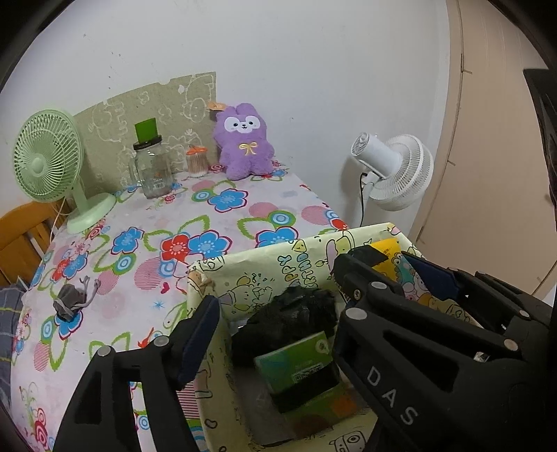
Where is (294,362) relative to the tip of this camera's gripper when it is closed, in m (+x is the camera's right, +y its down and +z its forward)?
(0.010, 0.054, 0.011)

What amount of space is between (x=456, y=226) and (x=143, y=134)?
129.5 cm

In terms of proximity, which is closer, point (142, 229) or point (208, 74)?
point (142, 229)

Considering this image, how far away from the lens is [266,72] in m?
0.460

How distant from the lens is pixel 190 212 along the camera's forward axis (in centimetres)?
38.9

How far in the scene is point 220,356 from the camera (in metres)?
0.135

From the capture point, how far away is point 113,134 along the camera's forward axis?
1.310 ft

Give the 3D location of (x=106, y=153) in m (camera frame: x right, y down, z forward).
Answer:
(-0.499, -0.256, 0.421)

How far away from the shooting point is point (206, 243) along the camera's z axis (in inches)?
12.61

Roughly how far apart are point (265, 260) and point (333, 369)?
102 millimetres

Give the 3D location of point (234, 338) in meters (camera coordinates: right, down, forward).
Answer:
(-0.043, 0.087, 0.180)

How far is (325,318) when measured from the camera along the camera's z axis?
0.161 meters

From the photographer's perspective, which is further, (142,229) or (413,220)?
(413,220)

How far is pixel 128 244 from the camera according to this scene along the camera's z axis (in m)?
0.318

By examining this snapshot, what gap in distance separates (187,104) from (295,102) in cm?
31.5

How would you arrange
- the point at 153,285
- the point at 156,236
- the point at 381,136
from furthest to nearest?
the point at 381,136 > the point at 156,236 > the point at 153,285

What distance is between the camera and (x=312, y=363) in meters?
0.142

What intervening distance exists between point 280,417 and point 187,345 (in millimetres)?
111

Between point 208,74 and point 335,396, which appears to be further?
point 208,74

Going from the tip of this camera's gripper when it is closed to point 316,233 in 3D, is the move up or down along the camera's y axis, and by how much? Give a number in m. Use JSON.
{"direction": "up", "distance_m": 0.050}

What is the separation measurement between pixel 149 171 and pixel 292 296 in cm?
43.0

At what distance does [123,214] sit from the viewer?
1.297 feet

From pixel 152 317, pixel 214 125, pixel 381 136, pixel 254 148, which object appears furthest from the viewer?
pixel 381 136

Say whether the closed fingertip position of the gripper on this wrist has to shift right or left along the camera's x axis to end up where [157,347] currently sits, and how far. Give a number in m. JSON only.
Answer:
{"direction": "left", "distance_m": 0.046}

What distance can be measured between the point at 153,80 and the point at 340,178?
732 millimetres

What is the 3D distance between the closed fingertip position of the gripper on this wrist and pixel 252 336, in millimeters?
55

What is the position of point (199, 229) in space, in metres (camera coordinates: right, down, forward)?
(-0.138, -0.023, 0.347)
